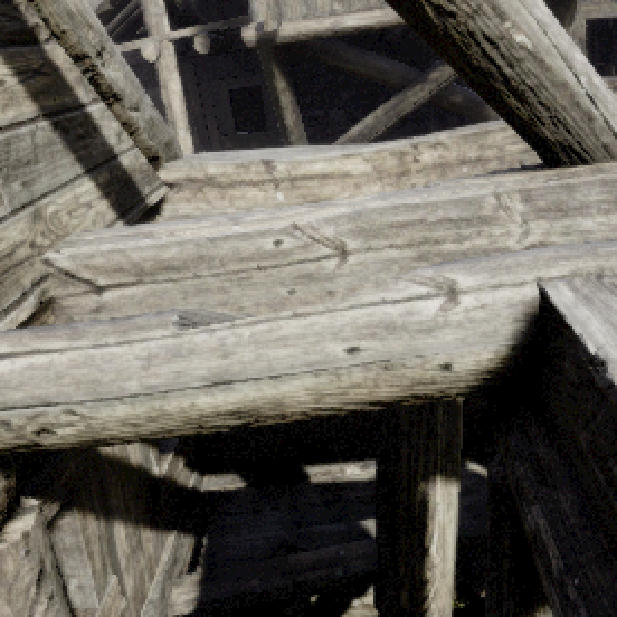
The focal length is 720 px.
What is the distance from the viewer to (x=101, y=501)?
4.57 meters

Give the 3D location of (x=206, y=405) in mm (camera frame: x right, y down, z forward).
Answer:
(-328, 332, 2327)

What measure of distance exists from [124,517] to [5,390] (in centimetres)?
293

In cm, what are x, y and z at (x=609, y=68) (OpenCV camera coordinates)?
(667, -511, 1666)

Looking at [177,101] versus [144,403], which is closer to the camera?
[144,403]

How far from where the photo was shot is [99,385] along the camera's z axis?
2308 mm

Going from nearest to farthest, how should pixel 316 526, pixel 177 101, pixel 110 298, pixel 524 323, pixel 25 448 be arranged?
pixel 524 323
pixel 25 448
pixel 110 298
pixel 316 526
pixel 177 101

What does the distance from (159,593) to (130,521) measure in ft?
2.79

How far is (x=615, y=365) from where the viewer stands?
1.71 meters

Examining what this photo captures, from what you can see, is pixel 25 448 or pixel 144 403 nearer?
pixel 144 403

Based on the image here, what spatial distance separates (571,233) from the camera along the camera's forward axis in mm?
3653

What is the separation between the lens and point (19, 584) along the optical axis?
2.91 m

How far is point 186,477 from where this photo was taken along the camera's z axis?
6.76 m

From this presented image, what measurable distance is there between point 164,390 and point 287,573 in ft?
12.9

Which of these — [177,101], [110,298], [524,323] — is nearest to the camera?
[524,323]

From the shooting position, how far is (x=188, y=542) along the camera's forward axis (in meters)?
6.59

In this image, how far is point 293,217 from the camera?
3810 millimetres

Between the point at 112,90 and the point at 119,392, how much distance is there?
11.2ft

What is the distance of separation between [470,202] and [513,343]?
1.56 m

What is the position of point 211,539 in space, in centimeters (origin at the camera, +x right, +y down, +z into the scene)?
(-91, 219, 647)

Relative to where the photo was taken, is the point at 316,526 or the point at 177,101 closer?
the point at 316,526

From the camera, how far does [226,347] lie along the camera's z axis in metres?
2.28

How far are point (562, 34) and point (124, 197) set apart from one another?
9.93 feet
